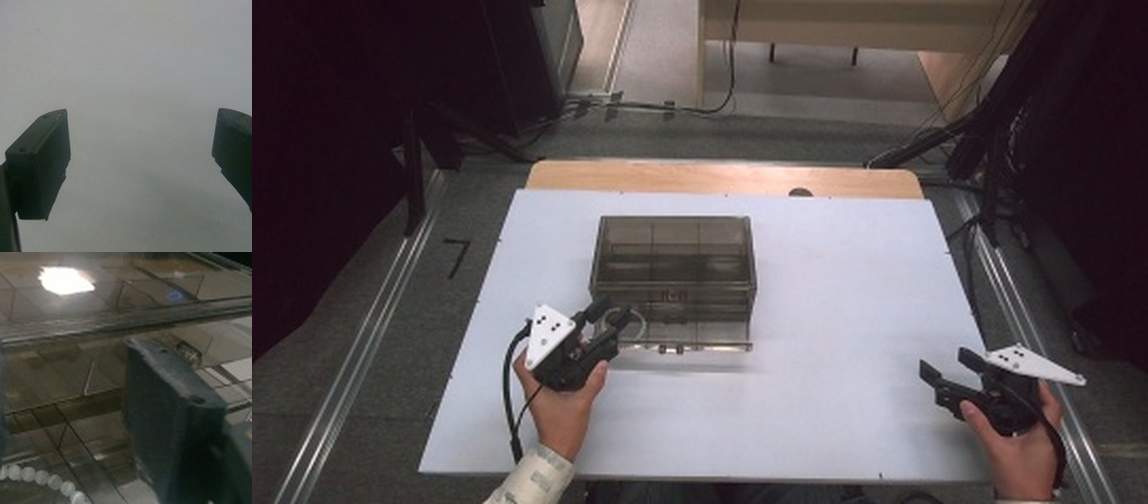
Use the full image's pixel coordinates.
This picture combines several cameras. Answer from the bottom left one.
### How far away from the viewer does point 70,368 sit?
14.8 cm.

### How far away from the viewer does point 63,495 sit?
20.2 cm.

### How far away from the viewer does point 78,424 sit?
18.4 cm.

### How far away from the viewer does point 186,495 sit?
8.7 cm.

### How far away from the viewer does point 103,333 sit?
15.0 cm.

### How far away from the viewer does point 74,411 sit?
17.5 cm.

